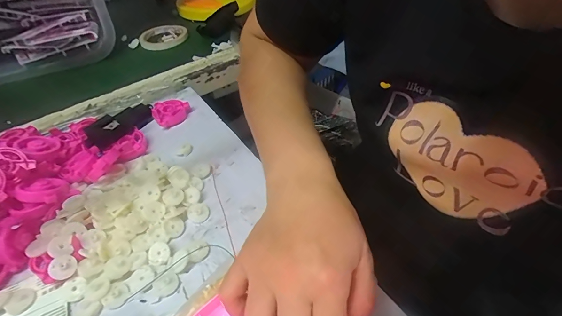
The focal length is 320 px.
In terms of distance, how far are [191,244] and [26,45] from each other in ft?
1.77

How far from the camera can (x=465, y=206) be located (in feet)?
0.75

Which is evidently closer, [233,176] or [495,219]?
[495,219]

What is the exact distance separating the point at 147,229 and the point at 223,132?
0.17 m

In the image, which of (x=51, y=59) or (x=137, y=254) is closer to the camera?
(x=137, y=254)

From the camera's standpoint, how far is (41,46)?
1.917 feet

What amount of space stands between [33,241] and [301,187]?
11.62 inches

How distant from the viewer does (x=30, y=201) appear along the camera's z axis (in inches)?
13.78

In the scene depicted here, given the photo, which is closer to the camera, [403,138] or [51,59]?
[403,138]

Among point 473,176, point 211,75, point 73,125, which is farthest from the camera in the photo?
point 211,75

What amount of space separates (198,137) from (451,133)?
0.34m

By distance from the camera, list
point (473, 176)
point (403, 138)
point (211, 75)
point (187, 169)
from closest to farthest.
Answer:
point (473, 176) → point (403, 138) → point (187, 169) → point (211, 75)

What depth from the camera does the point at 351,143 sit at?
0.76m

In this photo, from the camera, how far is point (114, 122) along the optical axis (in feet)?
1.41

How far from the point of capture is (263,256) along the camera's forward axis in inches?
8.75

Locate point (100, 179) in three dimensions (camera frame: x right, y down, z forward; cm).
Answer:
(-22.3, 2.6, 39.6)

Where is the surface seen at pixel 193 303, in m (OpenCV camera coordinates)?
(-0.070, 0.115, 0.254)

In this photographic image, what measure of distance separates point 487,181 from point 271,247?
0.477ft

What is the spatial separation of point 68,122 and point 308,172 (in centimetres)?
41.2

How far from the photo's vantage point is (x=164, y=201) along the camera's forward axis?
0.36m

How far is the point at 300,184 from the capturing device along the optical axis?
24.4cm

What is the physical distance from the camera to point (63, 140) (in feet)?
1.45

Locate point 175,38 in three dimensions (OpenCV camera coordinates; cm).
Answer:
(-22.1, -25.0, 66.8)
